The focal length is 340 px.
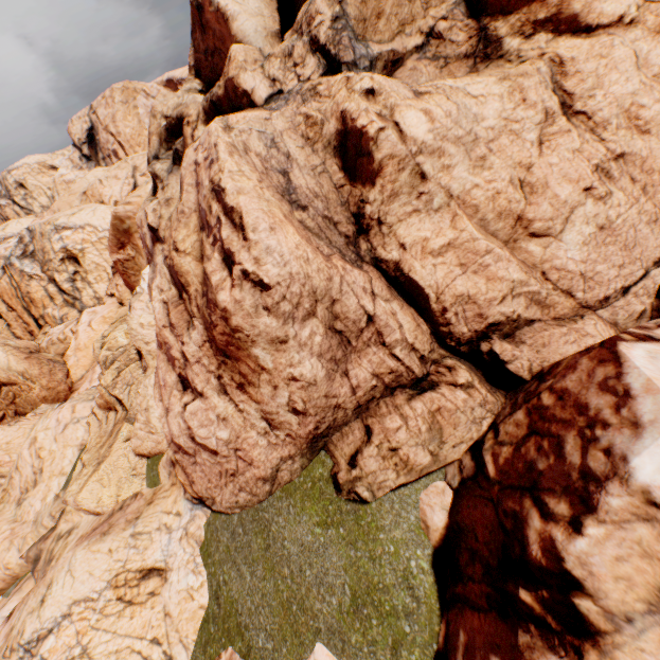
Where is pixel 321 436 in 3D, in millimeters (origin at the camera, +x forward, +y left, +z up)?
(6314, 160, -1985)

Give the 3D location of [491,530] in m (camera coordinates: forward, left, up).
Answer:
(4.65, -2.19, -2.72)

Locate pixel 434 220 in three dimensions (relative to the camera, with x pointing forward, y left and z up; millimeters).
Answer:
(5661, -1748, 1825)

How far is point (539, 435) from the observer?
4440 millimetres

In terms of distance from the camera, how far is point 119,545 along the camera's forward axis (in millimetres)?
7780

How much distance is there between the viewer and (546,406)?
464 centimetres

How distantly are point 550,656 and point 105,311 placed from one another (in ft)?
127

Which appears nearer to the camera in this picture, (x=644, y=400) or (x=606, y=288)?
(x=644, y=400)

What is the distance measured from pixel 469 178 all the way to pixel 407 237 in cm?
131

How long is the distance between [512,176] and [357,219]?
251cm

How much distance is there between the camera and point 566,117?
518cm

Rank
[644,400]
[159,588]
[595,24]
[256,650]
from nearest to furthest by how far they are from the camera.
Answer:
[644,400] → [595,24] → [256,650] → [159,588]

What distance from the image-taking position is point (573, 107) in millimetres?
5149

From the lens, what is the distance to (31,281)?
134 feet

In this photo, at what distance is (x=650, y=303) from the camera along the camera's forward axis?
17.3ft

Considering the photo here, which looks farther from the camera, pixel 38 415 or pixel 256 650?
pixel 38 415

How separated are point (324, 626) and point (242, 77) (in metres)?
9.74

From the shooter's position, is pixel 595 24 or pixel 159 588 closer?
pixel 595 24

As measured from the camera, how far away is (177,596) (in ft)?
23.9

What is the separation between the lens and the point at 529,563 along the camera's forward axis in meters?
3.65

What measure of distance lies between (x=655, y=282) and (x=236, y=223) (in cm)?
647

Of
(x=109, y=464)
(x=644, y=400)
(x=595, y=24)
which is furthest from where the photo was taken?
(x=109, y=464)

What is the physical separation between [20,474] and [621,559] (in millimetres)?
19712
